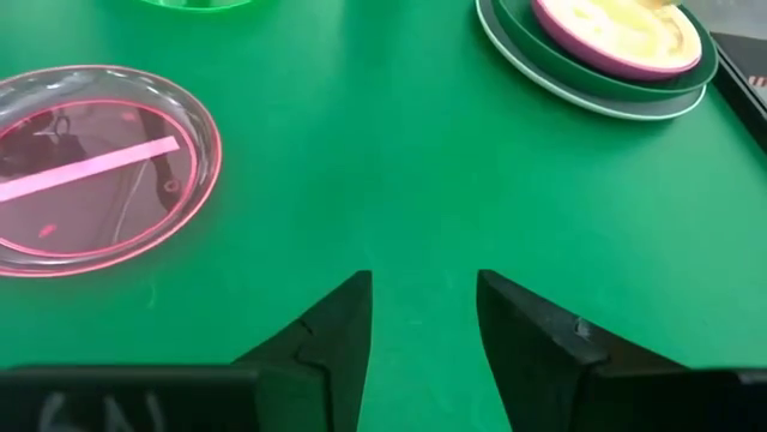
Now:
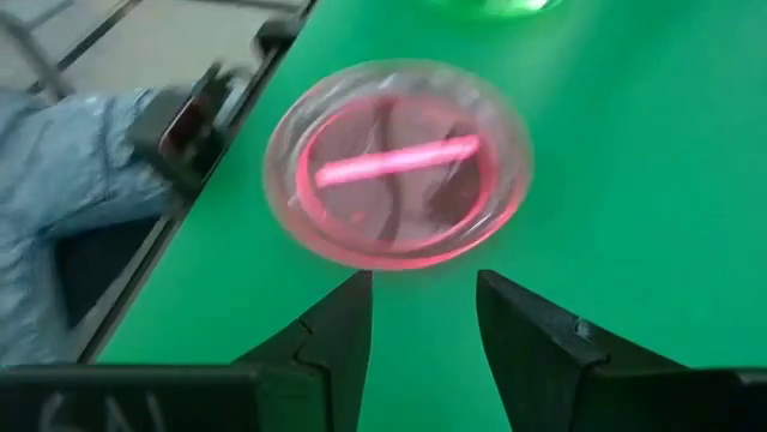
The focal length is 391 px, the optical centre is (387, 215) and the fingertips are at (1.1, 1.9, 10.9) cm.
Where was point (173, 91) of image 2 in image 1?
out of view
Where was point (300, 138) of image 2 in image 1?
out of view
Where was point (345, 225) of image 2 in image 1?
[33, 240]
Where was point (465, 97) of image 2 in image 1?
[147, 95]
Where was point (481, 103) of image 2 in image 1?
[163, 100]
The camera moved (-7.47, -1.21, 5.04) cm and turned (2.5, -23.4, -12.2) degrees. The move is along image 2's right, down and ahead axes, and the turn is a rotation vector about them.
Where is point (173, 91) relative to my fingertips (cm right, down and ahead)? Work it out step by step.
In image 1: out of view, so can't triangulate
Depth by eye: about 22.9 cm
Right of the camera: about -12.7 cm
Down from the camera: about -7.3 cm
From the fingertips = (right, down, depth) - fingertips = (-12.7, -7.3, 22.9) - (1.1, 1.9, 10.9) = (-13.8, -9.2, 12.0) cm
If I closed now, would that point be between the fingertips? no
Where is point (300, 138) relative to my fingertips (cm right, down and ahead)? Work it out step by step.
In image 1: out of view, so can't triangulate
Depth by eye: about 26.3 cm
Right of the camera = (x - centre x) * depth / focal length = (300 - 387) * 26.3 / 391 = -5.9 cm
Down from the camera = (y - centre y) * depth / focal length = (138 - 215) * 26.3 / 391 = -5.2 cm
From the fingertips = (right, down, depth) - fingertips = (-5.9, -5.2, 26.3) - (1.1, 1.9, 10.9) = (-7.0, -7.1, 15.4) cm
If I closed now, would that point be between the fingertips? no
